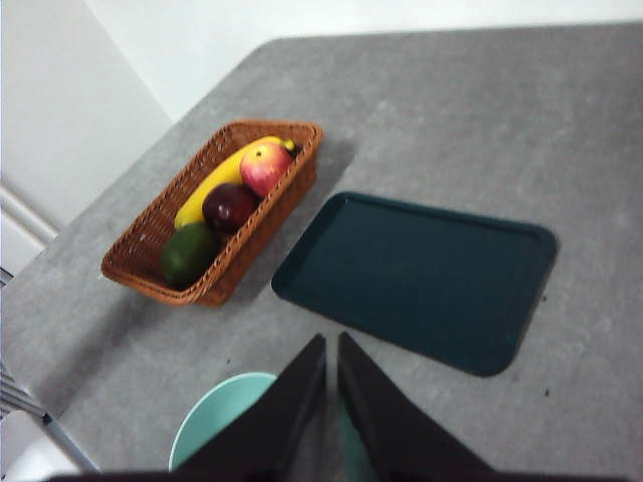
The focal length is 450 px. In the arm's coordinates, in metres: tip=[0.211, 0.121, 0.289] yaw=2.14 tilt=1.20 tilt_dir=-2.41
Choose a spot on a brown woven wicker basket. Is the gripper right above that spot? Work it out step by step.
Brown woven wicker basket: pixel (262, 229)
Going straight down, the gripper lands: below the image
Gap right in the image ~ -0.175 m
Gap up in the image ~ 0.329 m
Image right, in the arm's axes = (cos(yaw), sin(yaw)) = (cos(2.14), sin(2.14)) = (-0.539, 0.842)
Image up, in the arm's axes = (-sin(yaw), cos(yaw)) = (-0.842, -0.539)
Move = gap right * image right + gap up * image up = -0.175 * (-0.539, 0.842) + 0.329 * (-0.842, -0.539) = (-0.183, -0.325) m
Goal = tip + move = (0.211, 0.121) + (-0.183, -0.325) = (0.028, -0.204) m
Distance to move = sqrt((-0.183)**2 + (-0.325)**2) = 0.373 m
Lined up (within 0.02 m)? 0.373 >= 0.02, so no
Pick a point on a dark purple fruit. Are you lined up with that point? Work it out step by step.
Dark purple fruit: pixel (228, 207)
Going straight down, the gripper lands: below the image
Gap right in the image ~ -0.208 m
Gap up in the image ~ 0.352 m
Image right, in the arm's axes = (cos(yaw), sin(yaw)) = (cos(2.14), sin(2.14)) = (-0.539, 0.842)
Image up, in the arm's axes = (-sin(yaw), cos(yaw)) = (-0.842, -0.539)
Move = gap right * image right + gap up * image up = -0.208 * (-0.539, 0.842) + 0.352 * (-0.842, -0.539) = (-0.184, -0.365) m
Goal = tip + move = (0.211, 0.121) + (-0.184, -0.365) = (0.027, -0.244) m
Distance to move = sqrt((-0.184)**2 + (-0.365)**2) = 0.409 m
Lined up (within 0.02 m)? 0.409 >= 0.02, so no
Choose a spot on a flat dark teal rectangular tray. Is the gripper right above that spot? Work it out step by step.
Flat dark teal rectangular tray: pixel (422, 276)
Going straight down, the gripper lands: below the image
Gap right in the image ~ -0.004 m
Gap up in the image ~ 0.231 m
Image right, in the arm's axes = (cos(yaw), sin(yaw)) = (cos(2.14), sin(2.14)) = (-0.539, 0.842)
Image up, in the arm's axes = (-sin(yaw), cos(yaw)) = (-0.842, -0.539)
Move = gap right * image right + gap up * image up = -0.004 * (-0.539, 0.842) + 0.231 * (-0.842, -0.539) = (-0.192, -0.128) m
Goal = tip + move = (0.211, 0.121) + (-0.192, -0.128) = (0.019, -0.007) m
Distance to move = sqrt((-0.192)**2 + (-0.128)**2) = 0.231 m
Lined up (within 0.02 m)? 0.231 >= 0.02, so no
